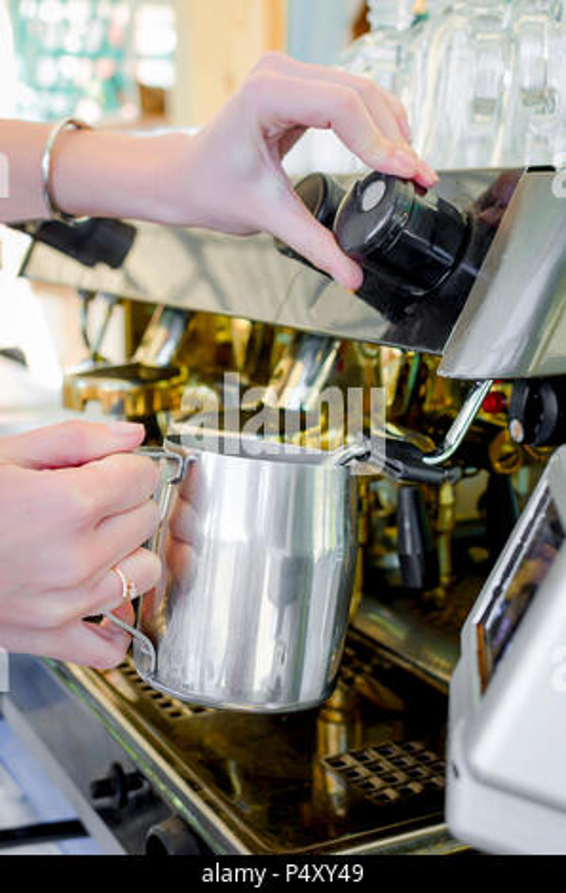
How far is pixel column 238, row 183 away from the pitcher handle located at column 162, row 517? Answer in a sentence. The distance is about 188 mm.
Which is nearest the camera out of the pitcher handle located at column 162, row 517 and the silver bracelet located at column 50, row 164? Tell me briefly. Looks like the pitcher handle.
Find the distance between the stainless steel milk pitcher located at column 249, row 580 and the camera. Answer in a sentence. Its depth is about 661 mm.
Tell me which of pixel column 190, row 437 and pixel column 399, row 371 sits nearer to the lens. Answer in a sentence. That's pixel column 190, row 437.
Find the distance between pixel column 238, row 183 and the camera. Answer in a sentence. I'd say 785 mm.
